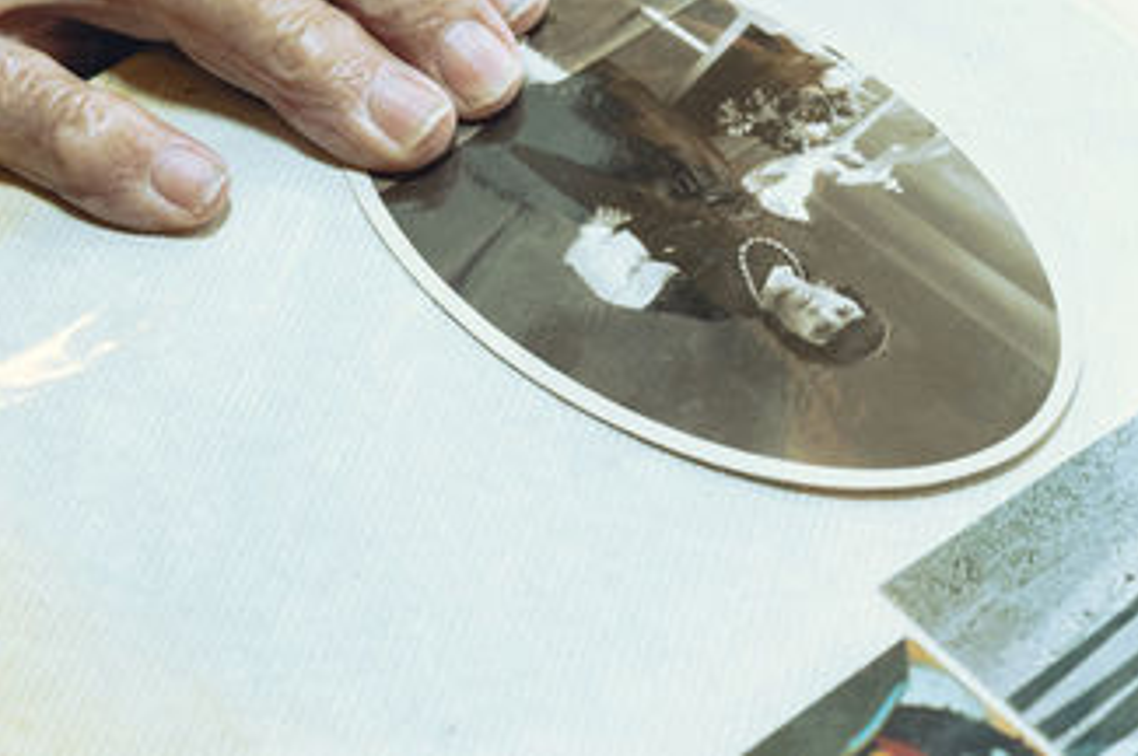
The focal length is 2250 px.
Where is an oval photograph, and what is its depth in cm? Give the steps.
Pixel: (737, 246)
Endpoints: (470, 127), (1066, 393)
Apparent size = sqrt((1066 - 470)^2 + (393 - 127)^2) = 653 px
Actual size: about 9.8 cm
Distance = focal length * actual size / apparent size = 2250 * 9.8 / 653 = 33.8 cm
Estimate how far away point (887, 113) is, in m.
0.352
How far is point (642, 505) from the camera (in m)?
0.312
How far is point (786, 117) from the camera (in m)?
0.353
